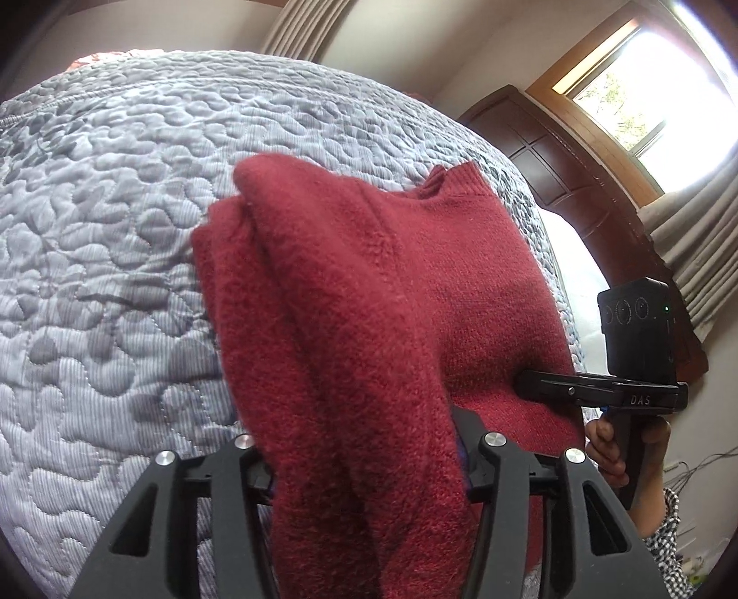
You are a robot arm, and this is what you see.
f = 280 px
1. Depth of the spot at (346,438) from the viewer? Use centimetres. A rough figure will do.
7
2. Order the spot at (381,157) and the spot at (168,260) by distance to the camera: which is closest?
spot at (168,260)
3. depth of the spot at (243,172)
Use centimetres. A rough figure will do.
9
